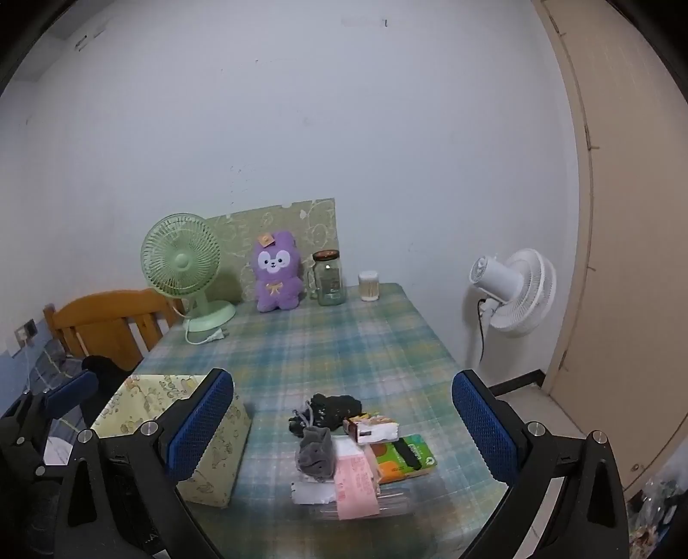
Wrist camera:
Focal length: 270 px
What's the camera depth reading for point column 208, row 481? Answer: It's roughly 20.1 cm from the lens.
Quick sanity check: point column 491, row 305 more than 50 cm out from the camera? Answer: yep
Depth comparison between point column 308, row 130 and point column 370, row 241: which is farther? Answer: That would be point column 370, row 241.
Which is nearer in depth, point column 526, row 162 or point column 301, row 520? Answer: Point column 301, row 520 sits closer.
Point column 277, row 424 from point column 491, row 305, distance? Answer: Roughly 69.6 cm.
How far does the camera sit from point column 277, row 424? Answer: Roughly 35.8 cm from the viewpoint.
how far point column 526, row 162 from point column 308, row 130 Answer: 78.8 cm or so.
